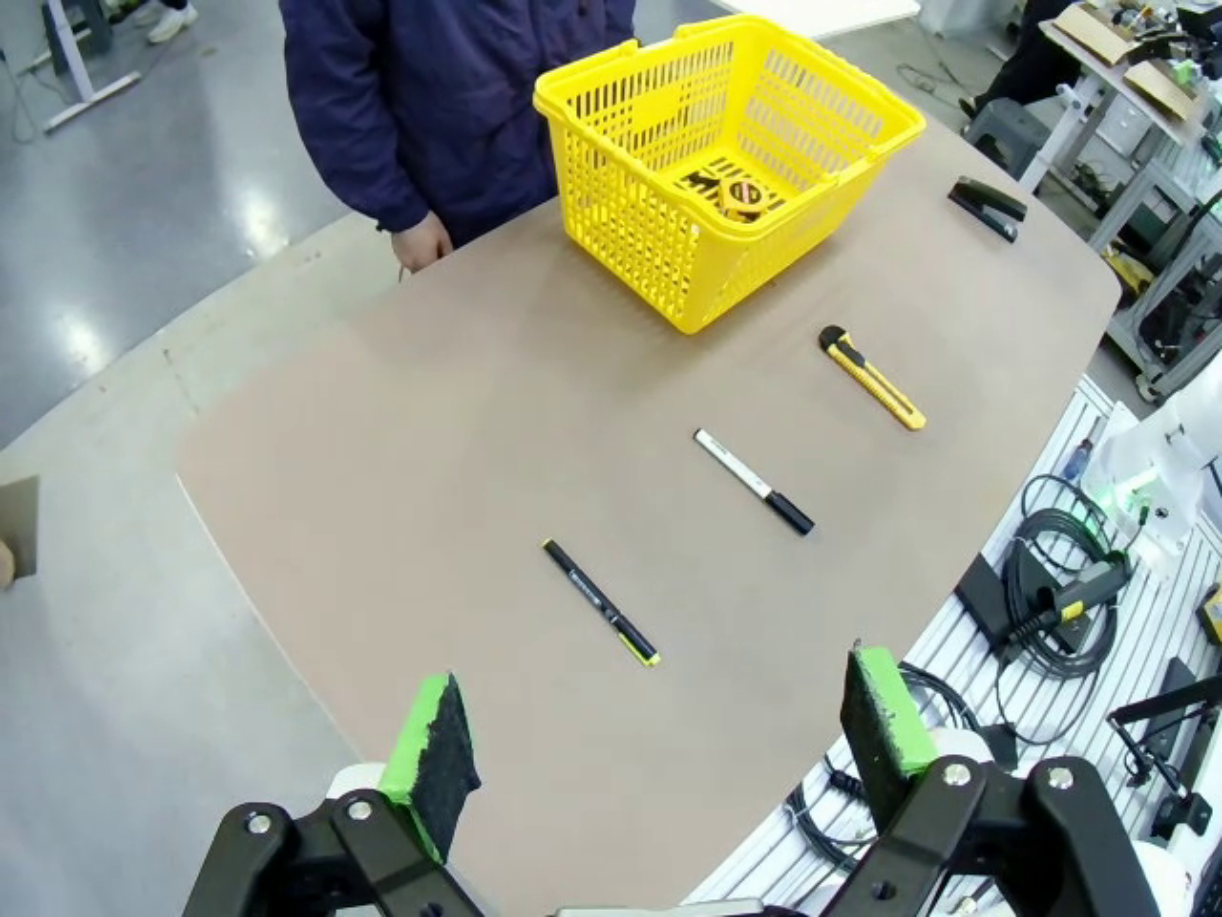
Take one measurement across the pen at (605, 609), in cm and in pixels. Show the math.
Physical size: about 13.5 cm
Edges: (544, 542), (656, 664)
Apparent size = sqrt((656 - 544)^2 + (664 - 542)^2) = 166 px
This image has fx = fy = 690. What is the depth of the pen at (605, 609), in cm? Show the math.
Depth = focal length * physical size / apparent size = 690 * 13.5 / 166 = 56.1 cm
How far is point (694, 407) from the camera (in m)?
0.65
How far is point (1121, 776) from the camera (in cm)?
65.5
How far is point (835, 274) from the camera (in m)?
0.75
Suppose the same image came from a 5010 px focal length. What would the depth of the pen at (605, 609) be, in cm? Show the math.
Depth = focal length * physical size / apparent size = 5010 * 13.5 / 166 = 407.4 cm
